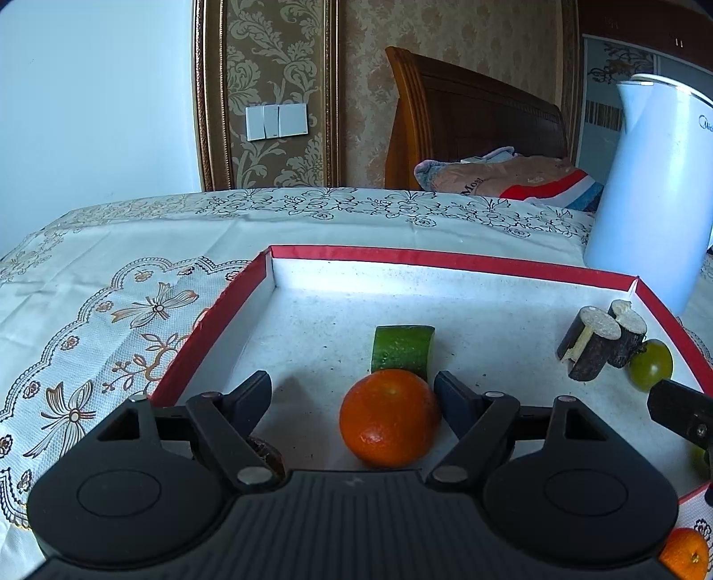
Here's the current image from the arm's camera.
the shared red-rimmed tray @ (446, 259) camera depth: 9.2 inches.
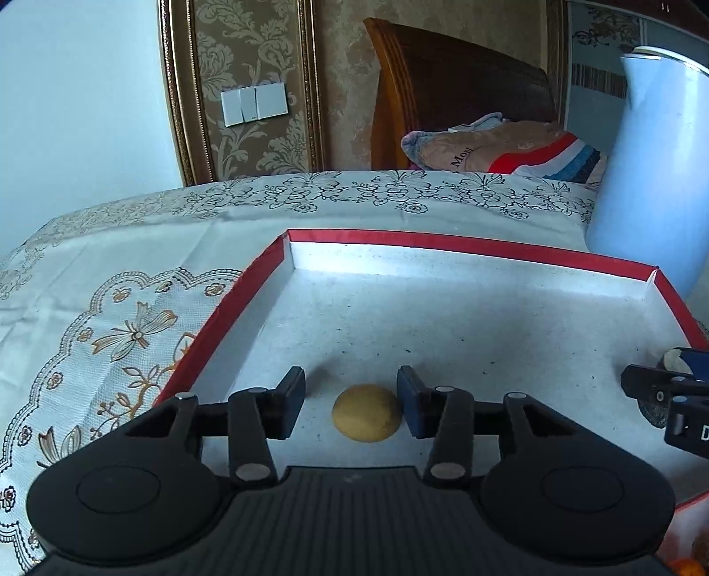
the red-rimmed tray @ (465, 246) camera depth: 9.3 inches.
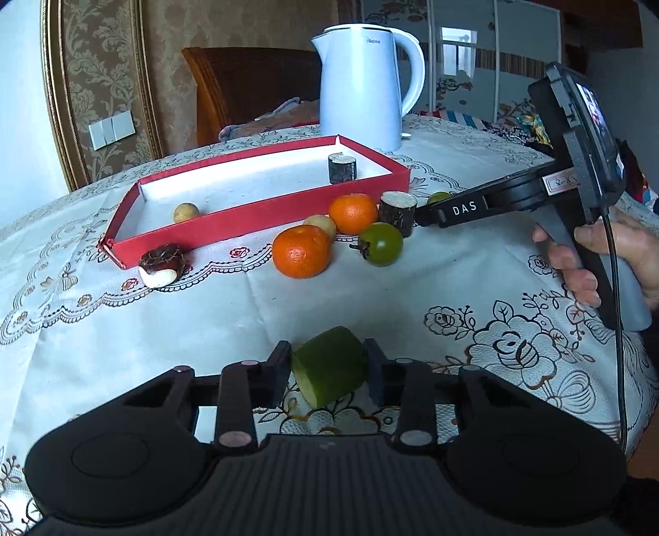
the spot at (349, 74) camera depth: 16.9 inches.
